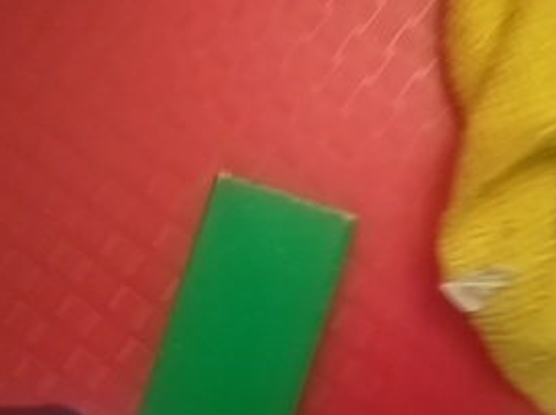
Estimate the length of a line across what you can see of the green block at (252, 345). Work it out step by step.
Physical size ≈ 2.9 cm
Edges: (171, 319), (308, 364)
Apparent size = √((308 − 171)² + (364 − 319)²) = 144 px
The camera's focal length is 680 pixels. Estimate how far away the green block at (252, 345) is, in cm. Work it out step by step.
Depth = focal length × physical size ÷ apparent size = 680 × 2.9 ÷ 144 = 13.7 cm
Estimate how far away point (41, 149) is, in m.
0.150
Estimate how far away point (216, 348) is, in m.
0.135
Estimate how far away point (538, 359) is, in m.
0.138
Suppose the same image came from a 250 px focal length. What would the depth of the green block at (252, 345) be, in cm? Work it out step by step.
Depth = focal length × physical size ÷ apparent size = 250 × 2.9 ÷ 144 = 5.0 cm
